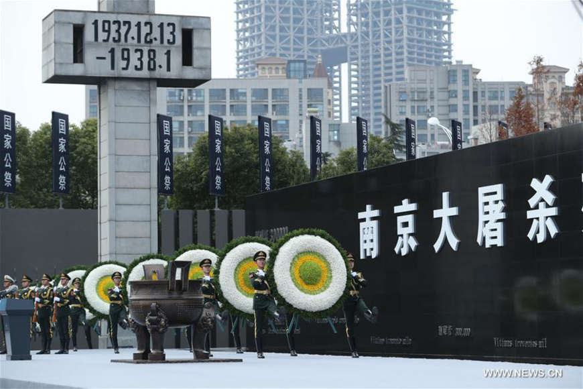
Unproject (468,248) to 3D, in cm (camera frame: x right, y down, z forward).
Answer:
(325, 99, 2191)

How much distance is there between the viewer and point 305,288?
78.5 ft

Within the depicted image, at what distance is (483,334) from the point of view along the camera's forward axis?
21375 mm

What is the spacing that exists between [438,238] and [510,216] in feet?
7.55

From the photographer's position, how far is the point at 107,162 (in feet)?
114

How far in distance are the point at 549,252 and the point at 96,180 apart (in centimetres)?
5424

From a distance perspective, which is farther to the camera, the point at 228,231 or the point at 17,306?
the point at 228,231

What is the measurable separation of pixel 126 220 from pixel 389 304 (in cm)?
1254

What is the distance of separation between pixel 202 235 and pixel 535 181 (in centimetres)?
2243

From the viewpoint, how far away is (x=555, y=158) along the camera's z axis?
19688 mm

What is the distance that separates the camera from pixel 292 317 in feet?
80.2

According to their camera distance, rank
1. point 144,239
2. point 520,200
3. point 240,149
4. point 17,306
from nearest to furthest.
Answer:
point 520,200 → point 17,306 → point 144,239 → point 240,149

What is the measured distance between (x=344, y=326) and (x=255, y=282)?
3508 millimetres

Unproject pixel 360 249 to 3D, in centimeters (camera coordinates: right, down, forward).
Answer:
(149, 119, 2564)

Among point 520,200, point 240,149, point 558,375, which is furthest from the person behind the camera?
point 240,149

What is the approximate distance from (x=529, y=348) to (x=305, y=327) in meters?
8.67

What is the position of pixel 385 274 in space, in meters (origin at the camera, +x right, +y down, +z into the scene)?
(1.93, 1.64, 24.55)

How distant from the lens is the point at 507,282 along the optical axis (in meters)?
20.9

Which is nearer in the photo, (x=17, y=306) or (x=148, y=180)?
(x=17, y=306)

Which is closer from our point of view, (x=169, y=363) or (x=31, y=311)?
(x=169, y=363)

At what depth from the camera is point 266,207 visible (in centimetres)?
3005

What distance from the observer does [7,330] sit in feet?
82.4

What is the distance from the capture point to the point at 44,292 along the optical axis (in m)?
29.5
